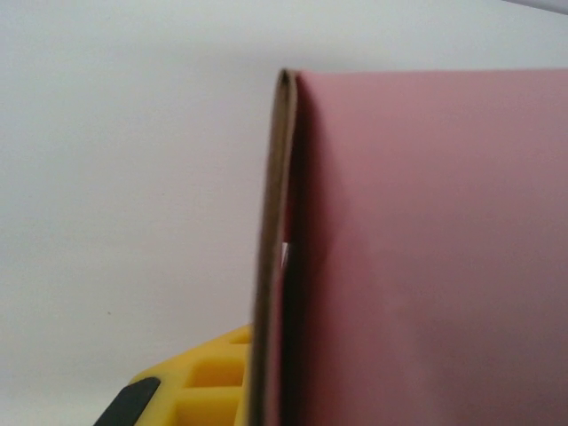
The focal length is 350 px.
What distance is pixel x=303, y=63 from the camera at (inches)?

12.5

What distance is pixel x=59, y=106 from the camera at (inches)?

9.7

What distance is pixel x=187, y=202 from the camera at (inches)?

9.8

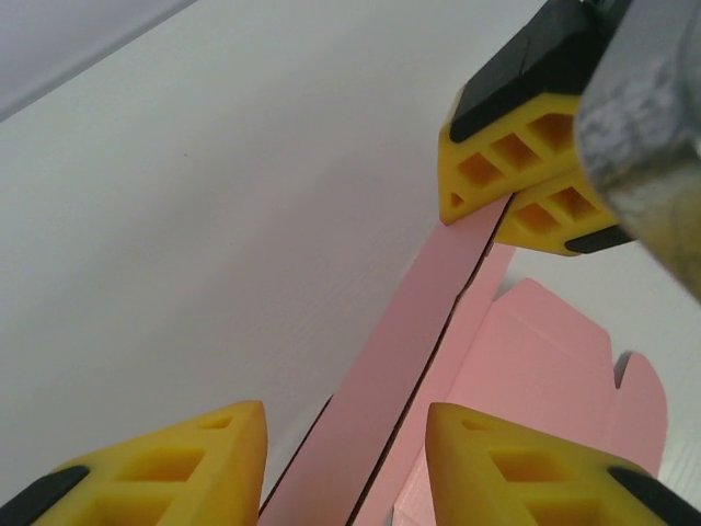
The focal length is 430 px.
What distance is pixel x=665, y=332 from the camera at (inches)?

12.0

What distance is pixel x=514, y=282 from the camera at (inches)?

12.6

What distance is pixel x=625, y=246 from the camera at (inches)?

13.2

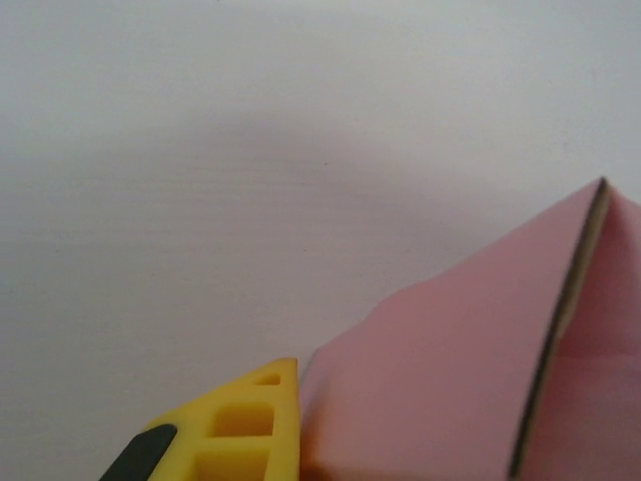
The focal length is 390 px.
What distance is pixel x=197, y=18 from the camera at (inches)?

5.7

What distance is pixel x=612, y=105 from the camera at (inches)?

7.5

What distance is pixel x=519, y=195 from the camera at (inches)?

6.4

